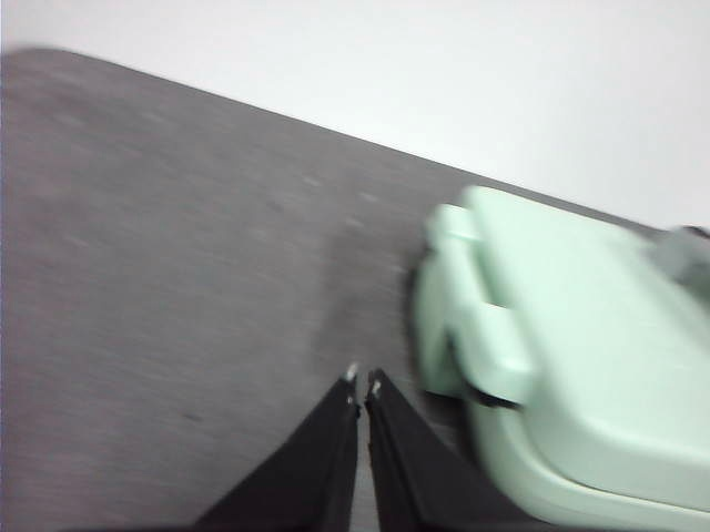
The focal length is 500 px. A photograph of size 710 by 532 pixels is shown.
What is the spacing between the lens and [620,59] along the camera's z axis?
666 millimetres

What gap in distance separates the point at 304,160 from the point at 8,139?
0.28m

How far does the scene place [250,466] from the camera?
236 millimetres

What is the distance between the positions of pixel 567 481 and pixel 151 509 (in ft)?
0.58

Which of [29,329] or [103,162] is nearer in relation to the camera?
[29,329]

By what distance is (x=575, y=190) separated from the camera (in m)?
0.76

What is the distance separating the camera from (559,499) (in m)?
0.23

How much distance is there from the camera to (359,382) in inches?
11.94

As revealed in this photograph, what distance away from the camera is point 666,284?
34.5 cm

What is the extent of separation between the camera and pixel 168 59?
0.65 metres

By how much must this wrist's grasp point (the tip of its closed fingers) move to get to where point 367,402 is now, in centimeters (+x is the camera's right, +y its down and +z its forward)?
(0.0, 0.6, 0.9)

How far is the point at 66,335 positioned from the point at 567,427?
0.25 m

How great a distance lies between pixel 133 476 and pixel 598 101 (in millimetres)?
712

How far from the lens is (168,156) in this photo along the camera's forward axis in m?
0.47

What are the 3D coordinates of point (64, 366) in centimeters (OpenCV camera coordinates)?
(-14.6, 4.9, 24.8)

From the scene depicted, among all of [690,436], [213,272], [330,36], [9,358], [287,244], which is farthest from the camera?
[330,36]

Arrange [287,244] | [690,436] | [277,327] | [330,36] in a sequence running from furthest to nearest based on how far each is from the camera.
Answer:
[330,36], [287,244], [277,327], [690,436]

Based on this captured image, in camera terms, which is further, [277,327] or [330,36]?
[330,36]

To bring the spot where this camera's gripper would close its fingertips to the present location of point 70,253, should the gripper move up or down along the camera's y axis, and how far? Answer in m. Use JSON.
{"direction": "up", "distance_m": 0.038}

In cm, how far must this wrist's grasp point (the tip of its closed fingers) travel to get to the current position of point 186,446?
14.8

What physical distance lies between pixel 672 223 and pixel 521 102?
330mm

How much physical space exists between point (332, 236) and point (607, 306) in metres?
0.23

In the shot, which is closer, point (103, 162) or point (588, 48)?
point (103, 162)

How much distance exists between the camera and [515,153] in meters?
0.73

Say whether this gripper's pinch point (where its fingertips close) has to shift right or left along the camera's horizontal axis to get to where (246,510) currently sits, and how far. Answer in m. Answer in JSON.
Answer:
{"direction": "left", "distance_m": 0.017}

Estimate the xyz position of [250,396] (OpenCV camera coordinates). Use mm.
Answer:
(-60, 69, 269)

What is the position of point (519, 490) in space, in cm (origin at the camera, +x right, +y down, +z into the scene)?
(7.3, 10.5, 23.7)
